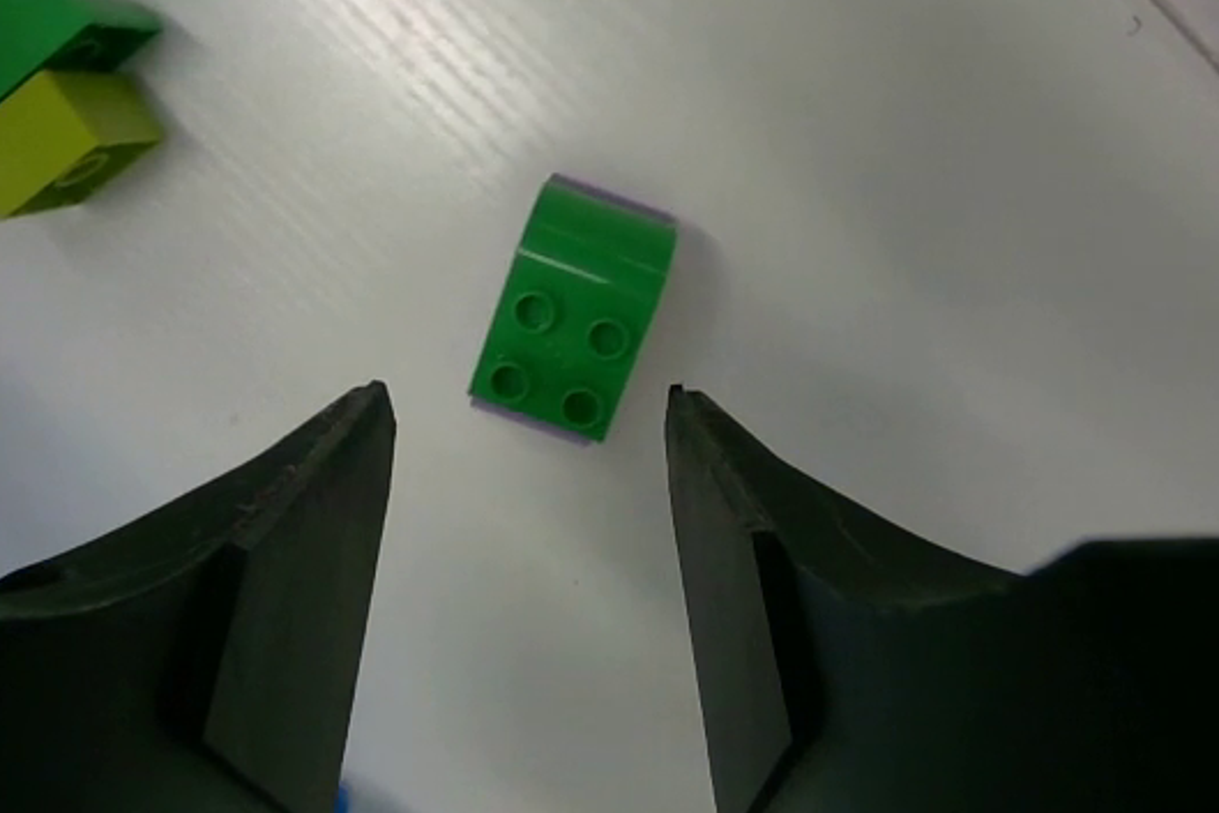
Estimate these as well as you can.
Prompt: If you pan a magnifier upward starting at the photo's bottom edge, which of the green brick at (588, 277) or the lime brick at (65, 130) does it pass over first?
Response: the green brick

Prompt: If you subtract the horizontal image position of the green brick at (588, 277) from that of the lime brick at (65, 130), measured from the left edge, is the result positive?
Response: no

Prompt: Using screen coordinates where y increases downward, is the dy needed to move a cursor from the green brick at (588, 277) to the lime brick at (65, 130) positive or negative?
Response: negative

